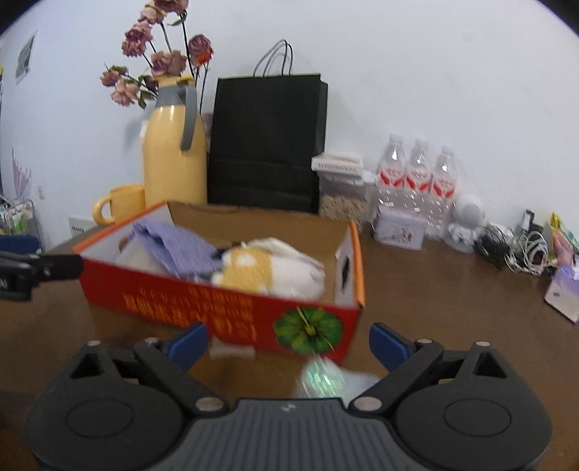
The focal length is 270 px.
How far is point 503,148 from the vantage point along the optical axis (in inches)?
18.25

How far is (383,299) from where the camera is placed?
34.5 centimetres

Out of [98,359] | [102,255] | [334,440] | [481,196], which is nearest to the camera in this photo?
[334,440]

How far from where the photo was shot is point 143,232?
0.254m

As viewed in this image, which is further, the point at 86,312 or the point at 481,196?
the point at 481,196

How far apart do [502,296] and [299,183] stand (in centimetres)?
46.0

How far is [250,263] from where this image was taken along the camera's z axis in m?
0.289

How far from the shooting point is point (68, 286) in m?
0.298

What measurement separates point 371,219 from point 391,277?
8.06 inches

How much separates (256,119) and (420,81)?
1.300 feet

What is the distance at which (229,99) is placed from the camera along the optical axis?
52.0cm

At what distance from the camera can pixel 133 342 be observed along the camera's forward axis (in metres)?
0.233

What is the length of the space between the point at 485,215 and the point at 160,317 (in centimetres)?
72.1

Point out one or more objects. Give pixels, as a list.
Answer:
- small shiny packet [320, 379]

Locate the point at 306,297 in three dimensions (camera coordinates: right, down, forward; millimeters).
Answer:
(18, 40, 296)

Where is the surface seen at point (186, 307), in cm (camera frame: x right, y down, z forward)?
(-9.6, 4.2, 23.5)

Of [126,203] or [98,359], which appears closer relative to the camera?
[98,359]

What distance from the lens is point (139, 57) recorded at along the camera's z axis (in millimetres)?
602
